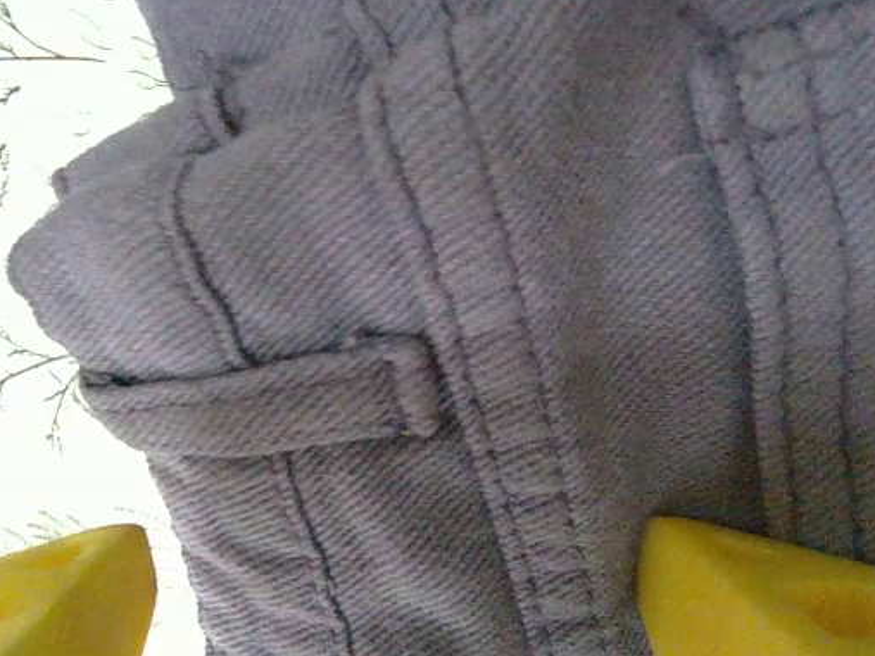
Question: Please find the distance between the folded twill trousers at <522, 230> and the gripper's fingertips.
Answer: 5.0 centimetres

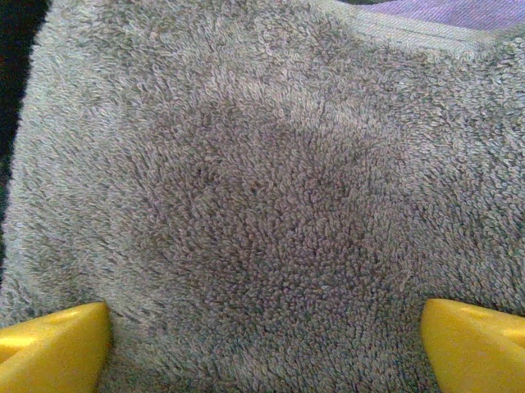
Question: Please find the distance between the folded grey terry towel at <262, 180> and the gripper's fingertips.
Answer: 4.1 centimetres

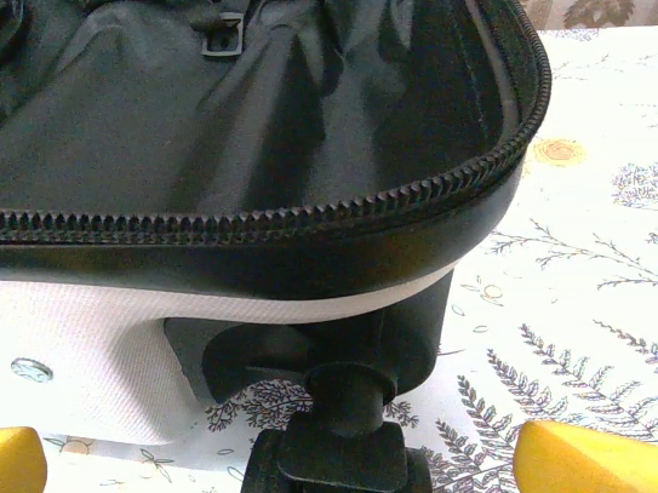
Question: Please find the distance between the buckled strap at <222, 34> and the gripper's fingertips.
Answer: 30.9 centimetres

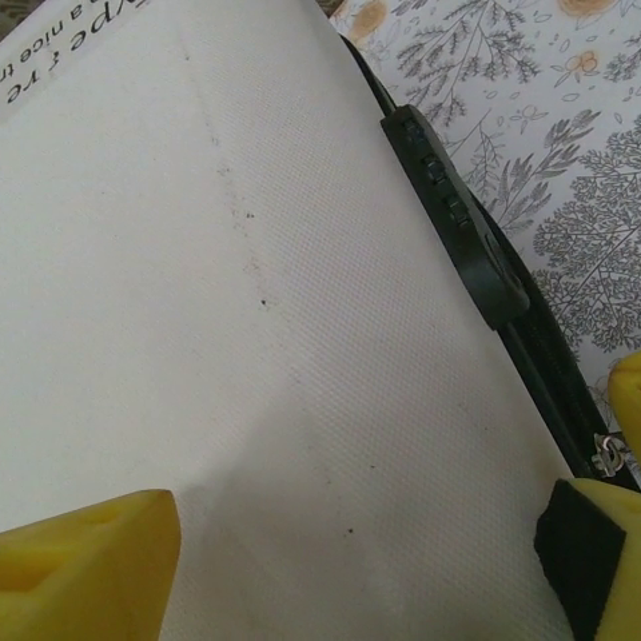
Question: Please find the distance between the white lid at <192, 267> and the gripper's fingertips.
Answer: 7.0 centimetres

